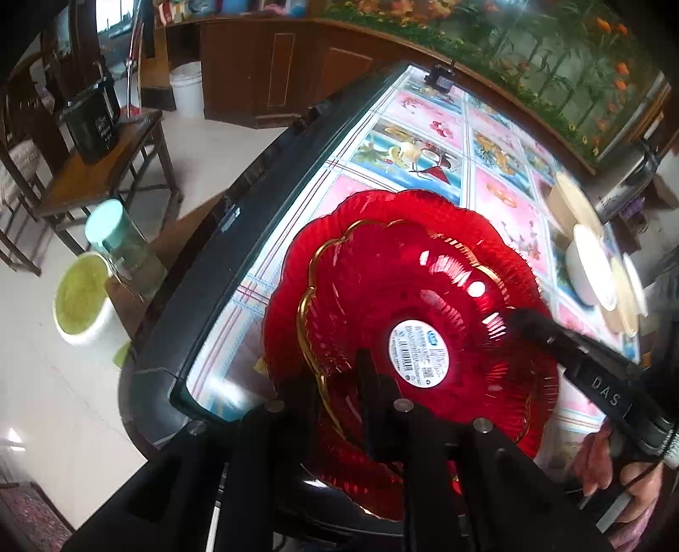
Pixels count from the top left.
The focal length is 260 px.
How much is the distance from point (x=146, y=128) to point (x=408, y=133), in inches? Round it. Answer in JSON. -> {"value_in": 32}
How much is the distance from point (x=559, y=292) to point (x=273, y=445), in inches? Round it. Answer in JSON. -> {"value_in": 13}
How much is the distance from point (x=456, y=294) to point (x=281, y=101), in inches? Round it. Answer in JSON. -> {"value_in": 61}
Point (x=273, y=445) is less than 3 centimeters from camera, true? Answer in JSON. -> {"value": false}
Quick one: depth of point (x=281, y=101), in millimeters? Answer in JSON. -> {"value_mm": 1208}
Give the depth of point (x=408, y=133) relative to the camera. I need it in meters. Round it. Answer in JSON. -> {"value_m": 0.29}
